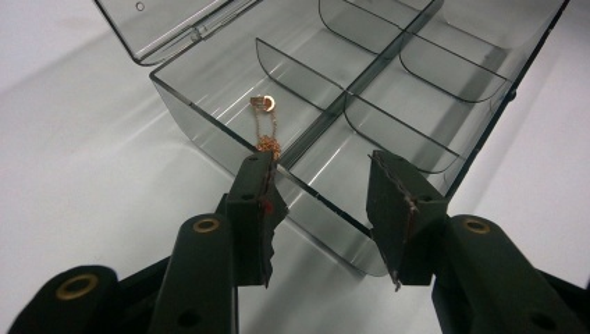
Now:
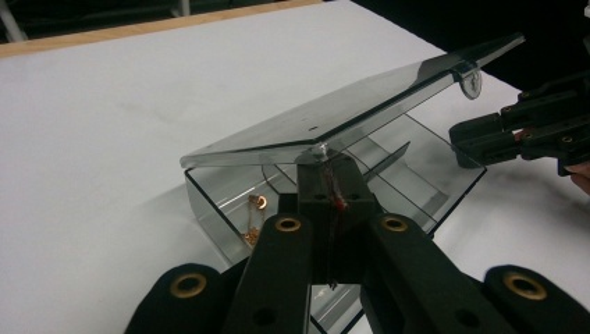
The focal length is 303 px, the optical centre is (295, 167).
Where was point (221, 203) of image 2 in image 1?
[218, 114]
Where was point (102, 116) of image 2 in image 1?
[38, 40]
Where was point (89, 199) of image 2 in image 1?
[50, 144]
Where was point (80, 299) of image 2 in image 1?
[70, 263]
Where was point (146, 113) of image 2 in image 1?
[95, 25]
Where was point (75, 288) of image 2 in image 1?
[61, 251]
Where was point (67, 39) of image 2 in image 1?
out of view
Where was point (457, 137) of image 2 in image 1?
out of view
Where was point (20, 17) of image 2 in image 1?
out of view
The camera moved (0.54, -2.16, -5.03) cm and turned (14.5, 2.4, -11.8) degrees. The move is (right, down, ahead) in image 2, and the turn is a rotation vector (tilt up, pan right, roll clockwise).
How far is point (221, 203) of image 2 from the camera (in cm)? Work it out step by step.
Match in image 1: (218, 114)
Lens distortion: small
With the camera's turn undone = (218, 114) rotated by (-14.5, -2.4, 11.8) degrees = (210, 175)
Parallax in y = 175 − 203 = -28 px
Pixels from centre = 175 − 167 = 8 px
Depth = (focal length × move down − pixels from centre × move ahead) ÷ parallax = (303 × (-2.16) − 8 × (-5.03)) ÷ (-28) = (-654.48 − (-40.24)) ÷ (-28) = -614.24 ÷ (-28) = 21.9 cm
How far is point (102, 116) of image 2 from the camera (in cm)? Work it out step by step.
Match in image 1: (38, 40)
Lens distortion: small
With the camera's turn undone = (38, 40) rotated by (-14.5, -2.4, 11.8) degrees = (62, 73)
Parallax in y = 73 − 116 = -43 px
Pixels from centre = 73 − 167 = -94 px
Depth = (focal length × move down − pixels from centre × move ahead) ÷ parallax = (303 × (-2.16) − (-94) × (-5.03)) ÷ (-43) = (-654.48 − 472.82) ÷ (-43) = -1127.3 ÷ (-43) = 26.2 cm
